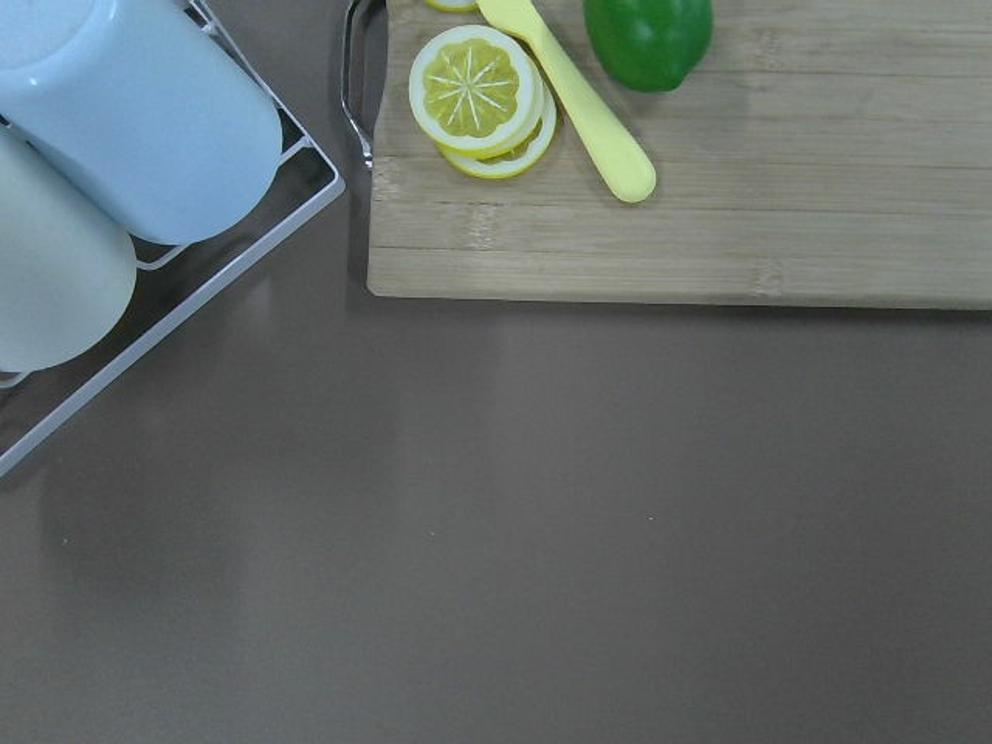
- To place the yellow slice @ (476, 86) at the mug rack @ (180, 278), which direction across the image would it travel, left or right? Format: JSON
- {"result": "left"}
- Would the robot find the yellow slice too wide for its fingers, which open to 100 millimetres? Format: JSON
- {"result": false}
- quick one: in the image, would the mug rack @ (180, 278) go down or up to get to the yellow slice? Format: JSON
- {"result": "up"}
